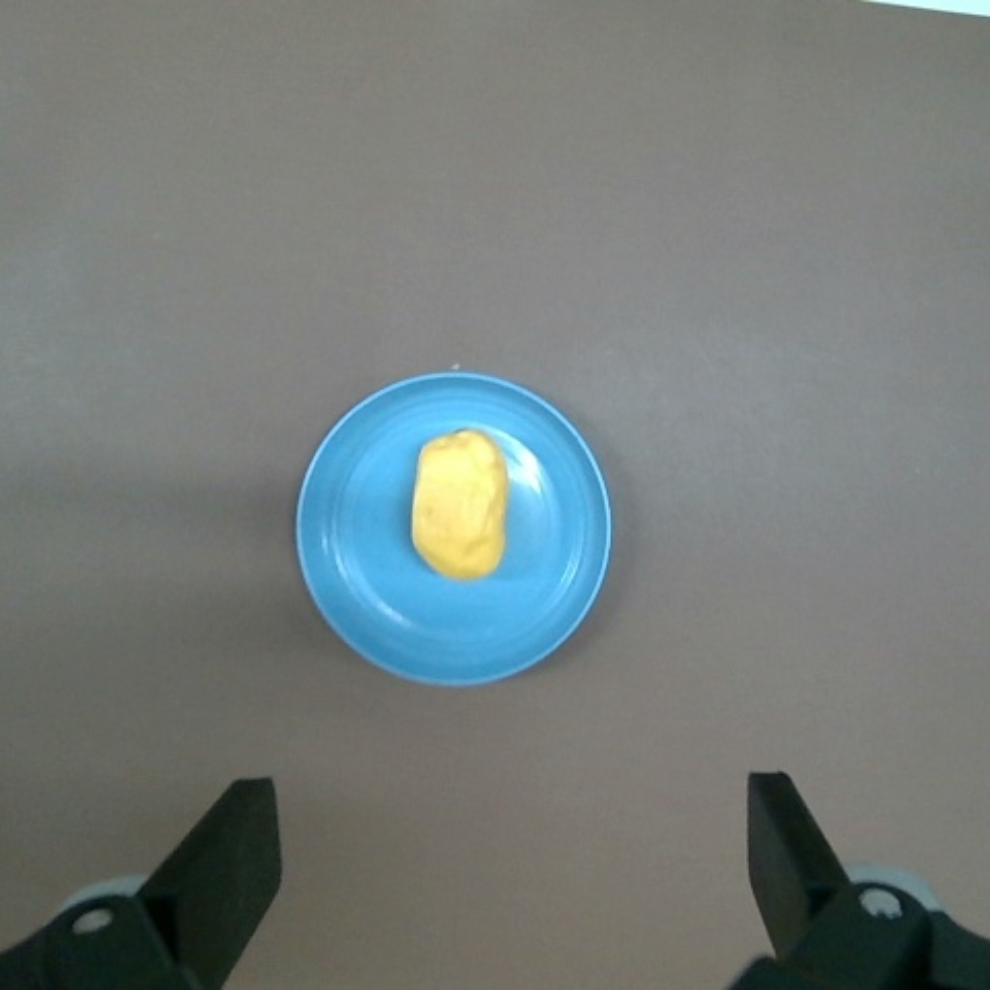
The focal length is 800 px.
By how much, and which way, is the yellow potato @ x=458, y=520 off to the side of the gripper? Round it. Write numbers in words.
Five centimetres to the left
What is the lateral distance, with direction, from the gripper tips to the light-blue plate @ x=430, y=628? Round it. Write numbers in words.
Seven centimetres to the left
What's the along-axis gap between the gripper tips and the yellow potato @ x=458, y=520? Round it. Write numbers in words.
Thirty-one centimetres
